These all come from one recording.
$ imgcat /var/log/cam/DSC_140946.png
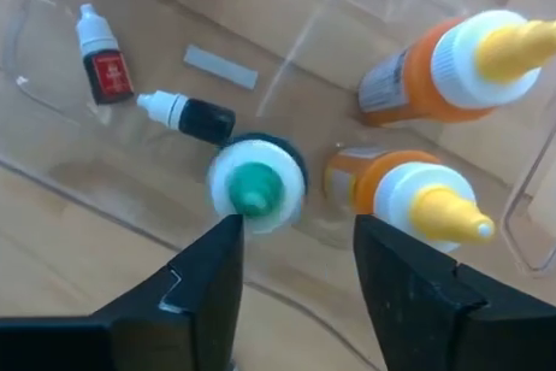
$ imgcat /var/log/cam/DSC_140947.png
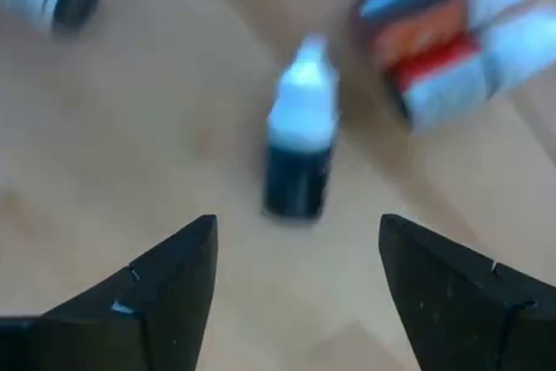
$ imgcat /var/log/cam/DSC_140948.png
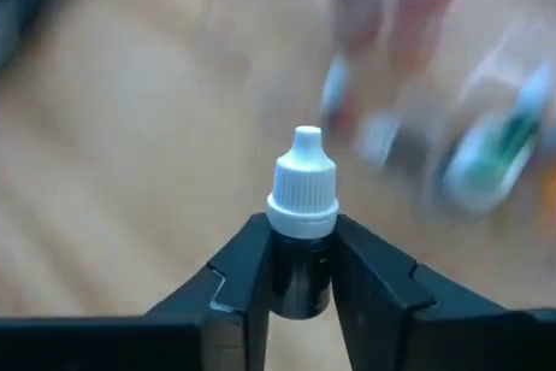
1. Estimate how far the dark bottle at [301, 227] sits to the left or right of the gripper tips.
0.003 m to the left
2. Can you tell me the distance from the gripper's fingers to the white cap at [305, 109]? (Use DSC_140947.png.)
0.035 m
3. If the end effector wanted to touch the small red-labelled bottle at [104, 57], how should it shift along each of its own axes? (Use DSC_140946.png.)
0.091 m to the left, then 0.041 m up, then 0.097 m forward
